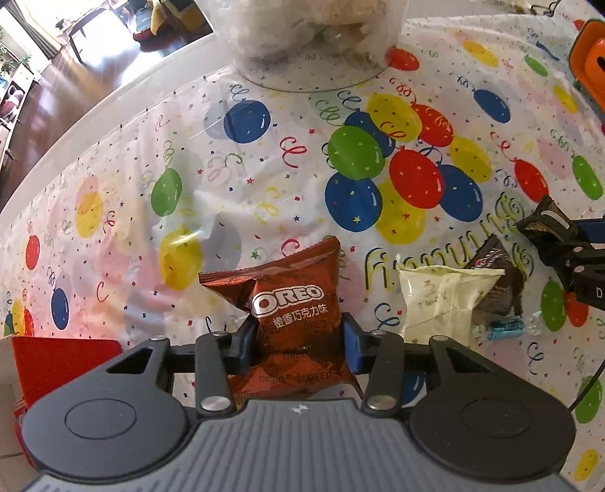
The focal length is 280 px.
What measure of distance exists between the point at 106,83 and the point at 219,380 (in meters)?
2.479

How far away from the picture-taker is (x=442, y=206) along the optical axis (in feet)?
0.638

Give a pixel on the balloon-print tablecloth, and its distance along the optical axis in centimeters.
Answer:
(265,182), 21.7 centimeters

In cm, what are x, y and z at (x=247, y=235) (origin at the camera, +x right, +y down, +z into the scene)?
(-3.8, -1.2, 20.7)

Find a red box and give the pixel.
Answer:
(57, 367)

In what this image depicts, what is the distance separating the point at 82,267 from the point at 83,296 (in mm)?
30

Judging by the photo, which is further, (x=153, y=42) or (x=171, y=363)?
(x=153, y=42)

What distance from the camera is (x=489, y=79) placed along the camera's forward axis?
0.722 ft

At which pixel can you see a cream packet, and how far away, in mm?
(439,299), 140 mm

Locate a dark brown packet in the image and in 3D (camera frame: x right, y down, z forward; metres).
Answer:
(502,282), at (0.123, 0.018, 0.139)

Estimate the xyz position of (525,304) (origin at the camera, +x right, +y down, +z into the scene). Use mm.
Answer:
(176, 41, 166)

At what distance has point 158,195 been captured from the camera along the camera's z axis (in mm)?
228

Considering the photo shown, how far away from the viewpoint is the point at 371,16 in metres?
0.166

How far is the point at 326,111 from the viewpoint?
0.746 ft

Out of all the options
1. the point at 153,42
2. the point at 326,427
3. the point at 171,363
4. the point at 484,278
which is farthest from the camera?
the point at 153,42

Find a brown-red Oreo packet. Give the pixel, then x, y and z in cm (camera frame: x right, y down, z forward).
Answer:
(291, 303), at (-0.4, 2.4, 13.1)

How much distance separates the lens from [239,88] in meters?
0.248

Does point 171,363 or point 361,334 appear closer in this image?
point 171,363

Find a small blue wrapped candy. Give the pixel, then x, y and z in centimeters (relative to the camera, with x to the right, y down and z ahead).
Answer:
[507, 329], at (14.8, 5.5, 15.6)

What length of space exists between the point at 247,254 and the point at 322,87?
0.170 m

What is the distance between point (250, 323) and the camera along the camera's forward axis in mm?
128

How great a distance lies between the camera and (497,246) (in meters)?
0.176

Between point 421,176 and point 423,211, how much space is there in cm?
3.0
